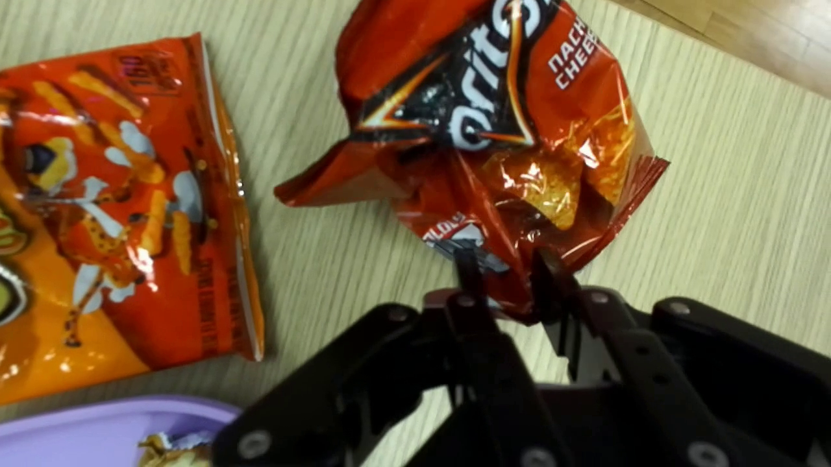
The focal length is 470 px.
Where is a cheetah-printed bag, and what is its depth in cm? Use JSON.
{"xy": [130, 214], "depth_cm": 14.6}
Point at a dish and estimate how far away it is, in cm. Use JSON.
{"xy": [77, 431], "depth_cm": 17.0}
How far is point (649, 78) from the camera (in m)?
0.214
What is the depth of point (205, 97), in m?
0.167
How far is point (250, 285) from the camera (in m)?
0.175
